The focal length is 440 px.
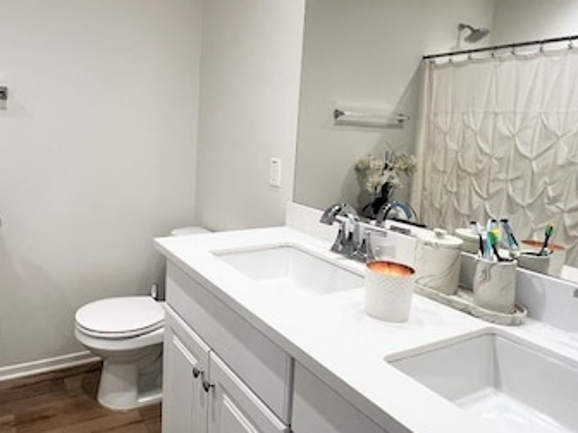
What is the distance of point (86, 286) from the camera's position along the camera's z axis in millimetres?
2234

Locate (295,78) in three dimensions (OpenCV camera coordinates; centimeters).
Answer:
(1, -55, 172)

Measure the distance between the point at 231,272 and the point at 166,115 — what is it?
1.33 meters

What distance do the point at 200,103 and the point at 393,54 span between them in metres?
1.22

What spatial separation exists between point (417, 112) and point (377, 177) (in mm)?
252

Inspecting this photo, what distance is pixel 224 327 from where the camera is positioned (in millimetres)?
1215

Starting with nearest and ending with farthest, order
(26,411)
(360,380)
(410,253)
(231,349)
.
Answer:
(360,380) → (231,349) → (410,253) → (26,411)

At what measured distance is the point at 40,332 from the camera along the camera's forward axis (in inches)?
84.2

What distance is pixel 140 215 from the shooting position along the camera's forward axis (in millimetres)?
2339

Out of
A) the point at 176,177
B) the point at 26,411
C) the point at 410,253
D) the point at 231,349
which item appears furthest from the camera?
the point at 176,177

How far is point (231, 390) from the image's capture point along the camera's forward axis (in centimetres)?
119

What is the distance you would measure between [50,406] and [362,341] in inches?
66.7

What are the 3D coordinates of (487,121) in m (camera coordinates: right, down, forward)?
(0.51, -0.27, 1.30)

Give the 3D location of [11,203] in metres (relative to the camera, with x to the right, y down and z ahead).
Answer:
(-1.34, -0.06, 1.92)

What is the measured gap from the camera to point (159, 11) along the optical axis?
7.04 feet

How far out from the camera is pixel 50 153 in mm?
1979

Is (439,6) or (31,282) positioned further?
(31,282)

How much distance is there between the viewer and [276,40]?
1.80m

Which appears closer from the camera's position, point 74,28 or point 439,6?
point 439,6

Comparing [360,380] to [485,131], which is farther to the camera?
[485,131]

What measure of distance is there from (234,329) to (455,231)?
692 mm

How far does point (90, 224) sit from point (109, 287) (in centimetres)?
37

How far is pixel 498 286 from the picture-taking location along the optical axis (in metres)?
1.16
